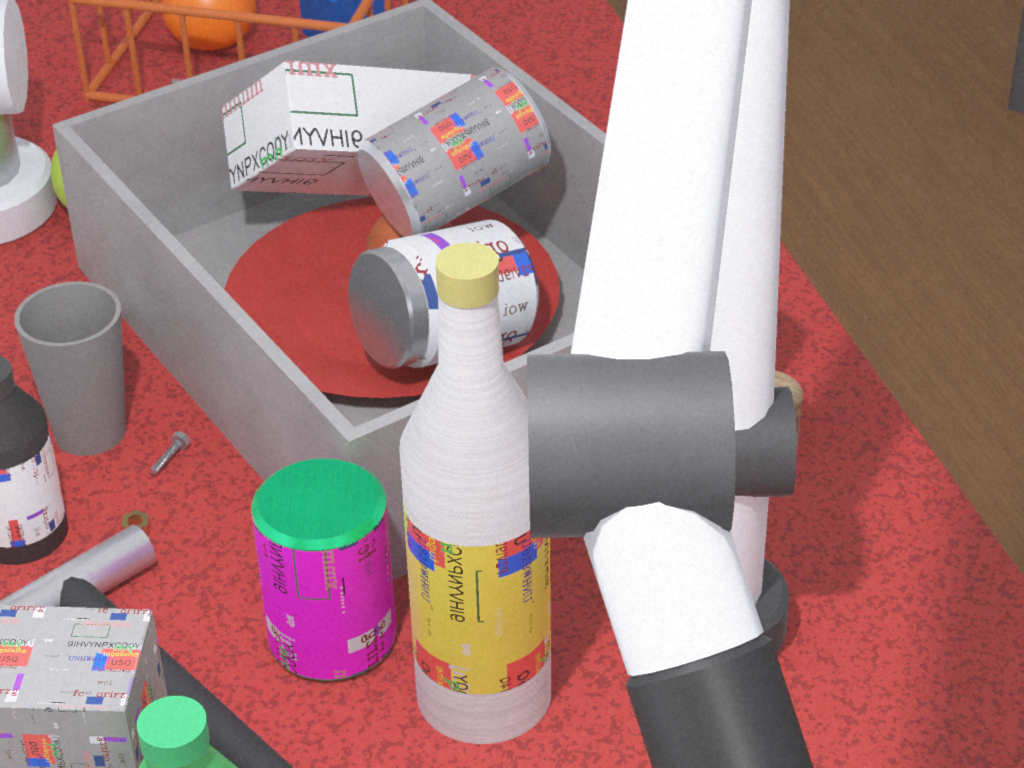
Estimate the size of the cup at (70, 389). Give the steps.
Real size ~ 11.0 cm
Opposite edges: (66, 282), (73, 454)
Apparent size = sqrt((73 - 66)**2 + (454 - 282)**2) = 172 px
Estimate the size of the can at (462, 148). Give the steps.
Real size ~ 12.4 cm
Opposite edges: (374, 199), (536, 106)
Apparent size = sqrt((536 - 374)**2 + (199 - 106)**2) = 187 px
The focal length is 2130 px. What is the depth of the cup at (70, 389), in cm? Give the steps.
Depth = focal length * real size / apparent size = 2130 * 11.0 / 172 = 136.2 cm
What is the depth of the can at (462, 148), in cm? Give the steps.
Depth = focal length * real size / apparent size = 2130 * 12.4 / 187 = 141.2 cm
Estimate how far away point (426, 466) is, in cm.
105.8
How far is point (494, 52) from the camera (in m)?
1.509
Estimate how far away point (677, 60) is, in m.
0.742
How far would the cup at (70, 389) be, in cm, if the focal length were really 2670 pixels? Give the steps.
Depth = focal length * real size / apparent size = 2670 * 11.0 / 172 = 170.8 cm
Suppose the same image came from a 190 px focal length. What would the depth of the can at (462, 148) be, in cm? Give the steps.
Depth = focal length * real size / apparent size = 190 * 12.4 / 187 = 12.6 cm
